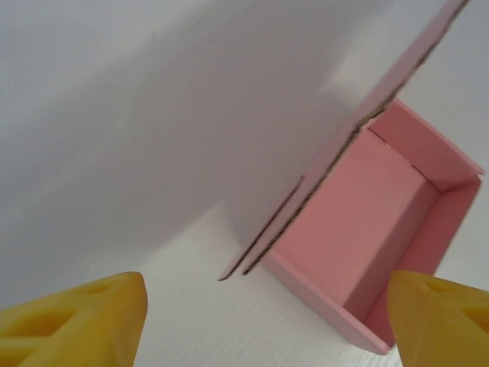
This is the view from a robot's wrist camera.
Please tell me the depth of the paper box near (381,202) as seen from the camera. 260 mm
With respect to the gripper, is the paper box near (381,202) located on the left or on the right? Right
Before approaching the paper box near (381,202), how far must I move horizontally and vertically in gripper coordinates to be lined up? Right: 87 mm, down: 69 mm
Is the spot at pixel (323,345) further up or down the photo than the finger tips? Down
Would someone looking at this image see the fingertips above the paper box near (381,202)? No
